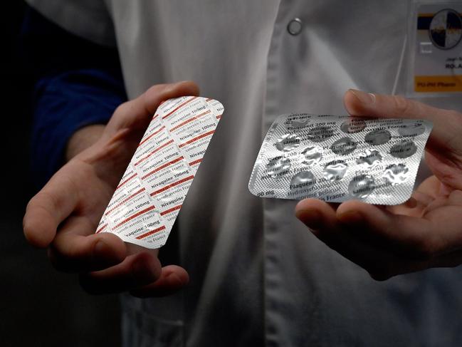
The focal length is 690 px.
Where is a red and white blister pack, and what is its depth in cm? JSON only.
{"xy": [161, 172], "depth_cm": 41.7}
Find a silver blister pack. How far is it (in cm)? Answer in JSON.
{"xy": [339, 159], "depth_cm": 40.3}
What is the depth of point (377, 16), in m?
0.450
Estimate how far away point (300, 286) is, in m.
0.463
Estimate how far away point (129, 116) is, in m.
0.463
